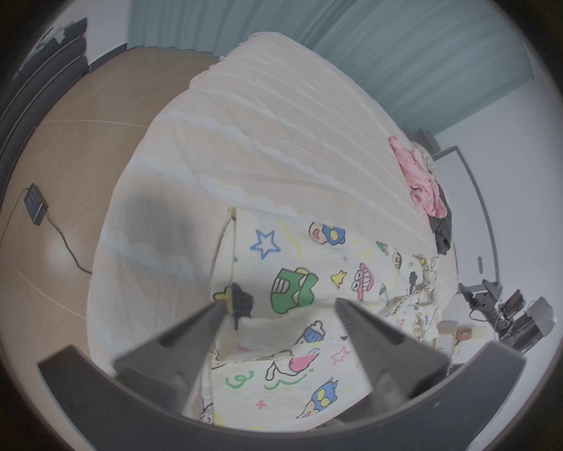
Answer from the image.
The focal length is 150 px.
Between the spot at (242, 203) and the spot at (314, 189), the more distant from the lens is the spot at (314, 189).
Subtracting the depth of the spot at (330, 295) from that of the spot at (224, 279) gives -0.05 m.
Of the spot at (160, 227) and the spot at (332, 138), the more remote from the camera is the spot at (332, 138).
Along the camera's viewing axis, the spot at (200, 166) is 0.13 m out.
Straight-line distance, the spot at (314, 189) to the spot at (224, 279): 0.15 m.
